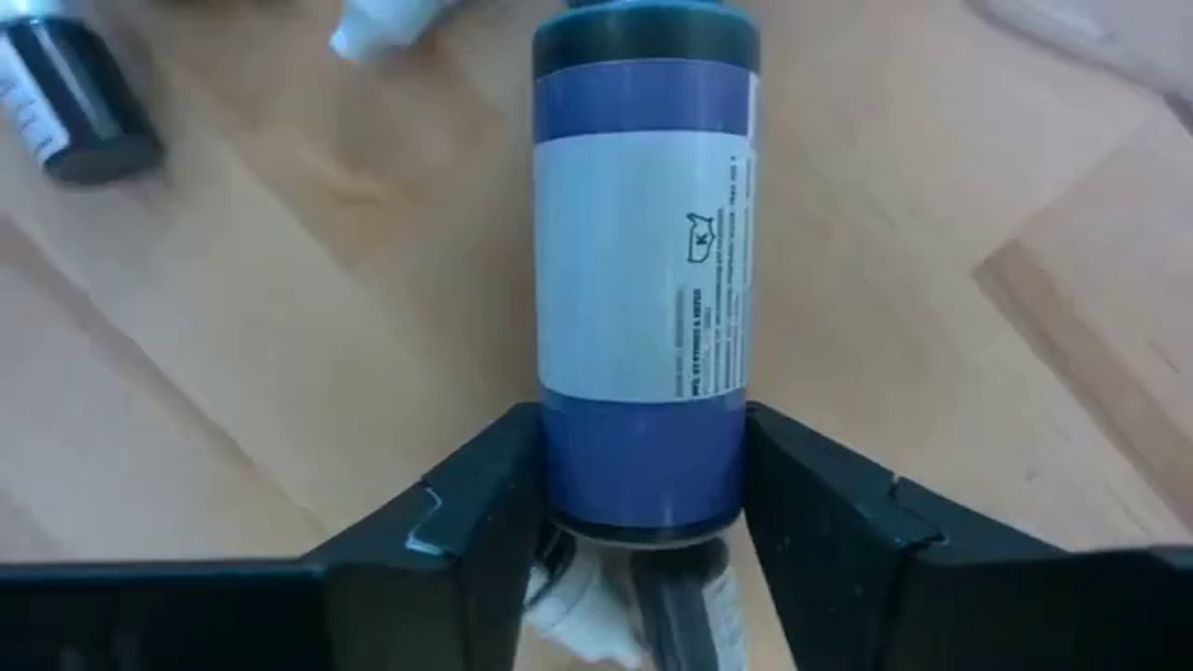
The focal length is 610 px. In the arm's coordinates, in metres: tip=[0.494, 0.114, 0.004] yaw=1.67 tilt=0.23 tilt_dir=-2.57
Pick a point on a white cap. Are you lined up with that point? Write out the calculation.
White cap: at (578, 616)
Spot straight below the gripper: (652, 436)
Gap right in the image: about -0.012 m
Gap up in the image: about -0.025 m
Image right, in the arm's axes = (cos(yaw), sin(yaw)) = (cos(1.67), sin(1.67)) = (-0.099, 0.995)
Image up, in the arm's axes = (-sin(yaw), cos(yaw)) = (-0.995, -0.099)
Move = gap right * image right + gap up * image up = -0.012 * (-0.099, 0.995) + (-0.025) * (-0.995, -0.099) = (0.026, -0.009) m
Target = tip + move = (0.494, 0.114) + (0.026, -0.009) = (0.520, 0.105) m
Length of the move = sqrt(0.026^2 + (-0.009)^2) = 0.028 m
Lined up (within 0.02 m)? 0.028 >= 0.02, so no
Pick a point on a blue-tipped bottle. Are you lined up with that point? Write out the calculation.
Blue-tipped bottle: at (644, 62)
Spot straight below the gripper: (652, 436)
Gap right in the image: about -0.002 m
Gap up in the image: about 0.059 m
Image right, in the arm's axes = (cos(yaw), sin(yaw)) = (cos(1.67), sin(1.67)) = (-0.099, 0.995)
Image up, in the arm's axes = (-sin(yaw), cos(yaw)) = (-0.995, -0.099)
Move = gap right * image right + gap up * image up = -0.002 * (-0.099, 0.995) + 0.059 * (-0.995, -0.099) = (-0.059, -0.008) m
Target = tip + move = (0.494, 0.114) + (-0.059, -0.008) = (0.435, 0.106) m
Length of the move = sqrt((-0.059)^2 + (-0.008)^2) = 0.060 m
Lined up (within 0.02 m)? 0.060 >= 0.02, so no
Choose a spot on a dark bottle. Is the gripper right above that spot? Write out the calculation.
Dark bottle: at (77, 114)
Spot straight below the gripper: (652, 436)
Gap right in the image: about -0.099 m
Gap up in the image: about 0.057 m
Image right, in the arm's axes = (cos(yaw), sin(yaw)) = (cos(1.67), sin(1.67)) = (-0.099, 0.995)
Image up, in the arm's axes = (-sin(yaw), cos(yaw)) = (-0.995, -0.099)
Move = gap right * image right + gap up * image up = -0.099 * (-0.099, 0.995) + 0.057 * (-0.995, -0.099) = (-0.047, -0.104) m
Target = tip + move = (0.494, 0.114) + (-0.047, -0.104) = (0.447, 0.010) m
Length of the move = sqrt((-0.047)^2 + (-0.104)^2) = 0.114 m
Lined up (within 0.02 m)? 0.114 >= 0.02, so no
